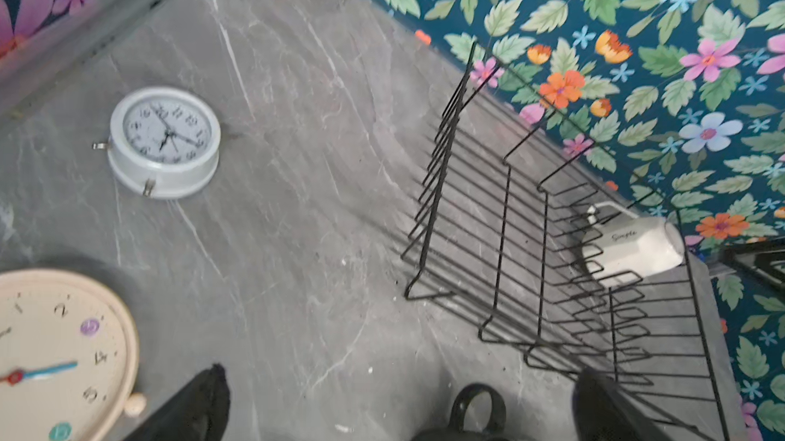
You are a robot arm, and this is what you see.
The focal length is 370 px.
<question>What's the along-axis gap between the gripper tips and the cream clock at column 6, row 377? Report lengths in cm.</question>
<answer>9.1cm along the approach axis.</answer>
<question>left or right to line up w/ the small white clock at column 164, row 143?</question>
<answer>Left, judging by the image.</answer>
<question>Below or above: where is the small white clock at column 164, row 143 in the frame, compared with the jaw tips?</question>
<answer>The small white clock at column 164, row 143 appears above the jaw tips in the frame.</answer>
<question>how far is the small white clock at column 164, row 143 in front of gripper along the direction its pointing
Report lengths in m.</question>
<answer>That'd be 0.238m.</answer>
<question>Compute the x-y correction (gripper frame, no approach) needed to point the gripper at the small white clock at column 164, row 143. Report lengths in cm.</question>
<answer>You'd move 20.0cm to the left and 2.6cm down.</answer>
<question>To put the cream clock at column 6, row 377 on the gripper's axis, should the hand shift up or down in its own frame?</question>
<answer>It's down.</answer>
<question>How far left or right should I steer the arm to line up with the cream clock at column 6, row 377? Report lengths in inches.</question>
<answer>Roughly 9.4in to the left.</answer>
